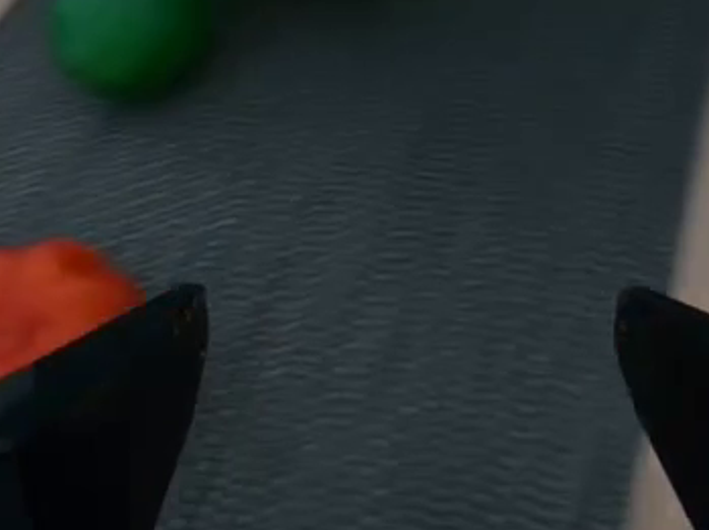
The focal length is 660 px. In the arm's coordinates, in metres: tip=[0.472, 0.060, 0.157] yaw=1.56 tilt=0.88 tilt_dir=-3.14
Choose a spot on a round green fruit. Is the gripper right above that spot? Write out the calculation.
Round green fruit: at (129, 25)
Spot straight below the gripper: (399, 471)
Offset right in the picture ≈ -0.111 m
Offset up in the picture ≈ 0.168 m
Picture right, in the arm's axes = (cos(yaw), sin(yaw)) = (cos(1.56), sin(1.56)) = (0.011, 1.000)
Picture up, in the arm's axes = (-sin(yaw), cos(yaw)) = (-1.000, 0.011)
Move = offset right · picture right + offset up · picture up = -0.111 · (0.011, 1.000) + 0.168 · (-1.000, 0.011) = (-0.169, -0.109) m
Target = tip + move = (0.472, 0.060) + (-0.169, -0.109) = (0.303, -0.049) m
Length of the move = √((-0.169)² + (-0.109)²) = 0.201 m
Lined up (within 0.02 m)? 0.201 ≥ 0.02, so no
